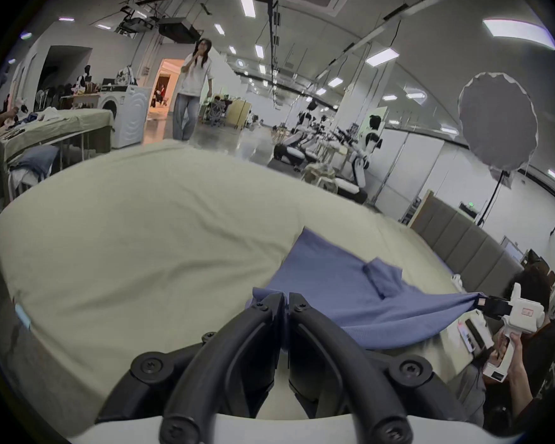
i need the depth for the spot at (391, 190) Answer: From the lens, the spot at (391, 190) is about 3.008 meters away.
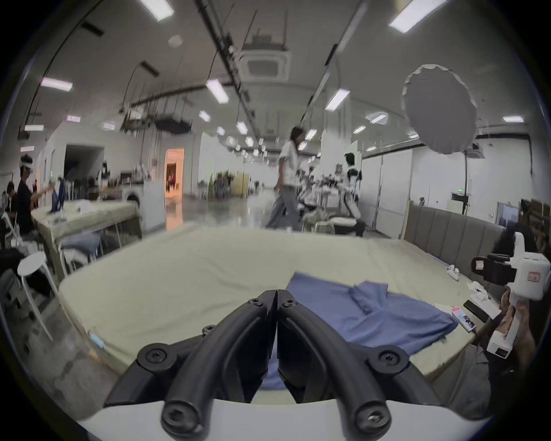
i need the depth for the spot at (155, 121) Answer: From the lens, the spot at (155, 121) is about 4.454 meters away.
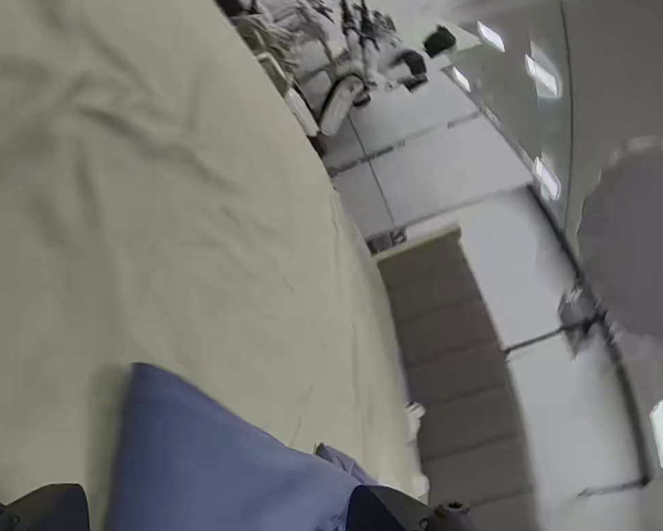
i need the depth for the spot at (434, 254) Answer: From the lens, the spot at (434, 254) is about 1.541 meters away.
